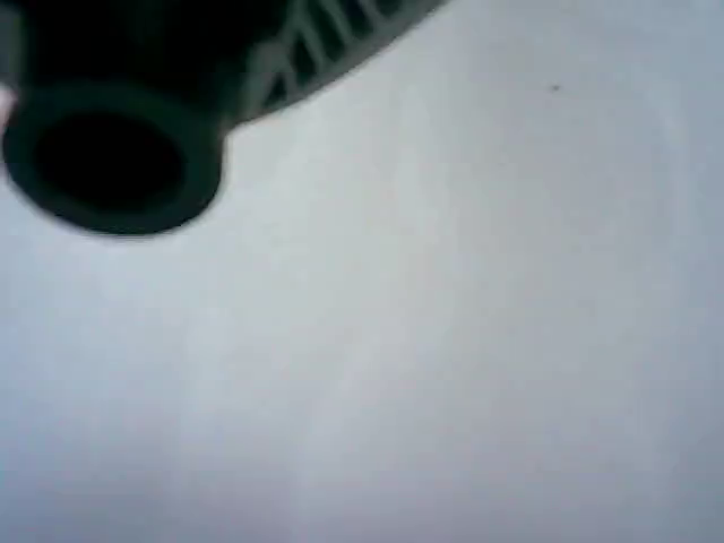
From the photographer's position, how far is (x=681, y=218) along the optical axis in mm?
184

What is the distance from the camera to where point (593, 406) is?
22.2cm

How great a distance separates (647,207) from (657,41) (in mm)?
55

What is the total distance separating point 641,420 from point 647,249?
8.2 cm

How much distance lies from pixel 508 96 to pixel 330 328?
4.33 inches

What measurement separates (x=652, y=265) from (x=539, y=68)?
8.6cm

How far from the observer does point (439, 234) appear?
190 millimetres

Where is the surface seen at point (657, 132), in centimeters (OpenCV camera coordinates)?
(9.5, -4.7, 17.2)

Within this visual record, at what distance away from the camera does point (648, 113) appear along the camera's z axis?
0.169m

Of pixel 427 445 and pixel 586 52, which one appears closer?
pixel 586 52

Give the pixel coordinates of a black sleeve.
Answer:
(114, 158)

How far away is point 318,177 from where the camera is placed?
18.2 cm

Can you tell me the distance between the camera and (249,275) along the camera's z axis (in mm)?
200

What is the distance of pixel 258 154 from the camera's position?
0.588ft

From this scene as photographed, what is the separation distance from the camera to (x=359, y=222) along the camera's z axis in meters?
0.189

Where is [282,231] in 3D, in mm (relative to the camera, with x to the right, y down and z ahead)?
(-35, -15, 192)
